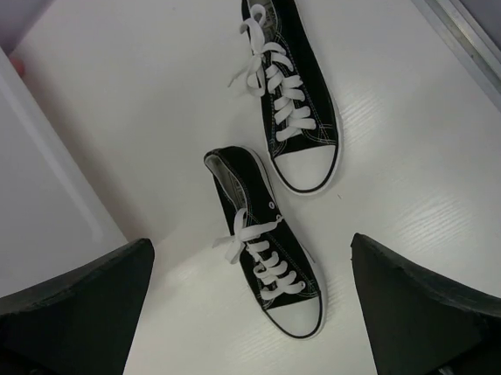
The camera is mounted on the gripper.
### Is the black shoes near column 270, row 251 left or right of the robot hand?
right

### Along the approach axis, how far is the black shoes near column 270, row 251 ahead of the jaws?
12.6 cm

